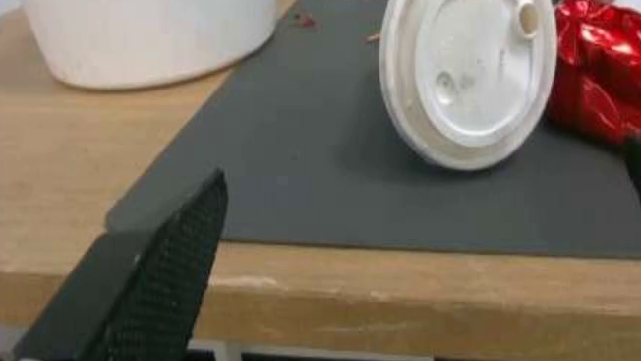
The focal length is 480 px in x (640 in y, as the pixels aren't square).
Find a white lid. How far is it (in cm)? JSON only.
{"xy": [469, 24], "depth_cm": 22.2}
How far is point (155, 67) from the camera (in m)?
0.354
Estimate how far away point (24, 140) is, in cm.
31.1
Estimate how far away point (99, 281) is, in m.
0.079
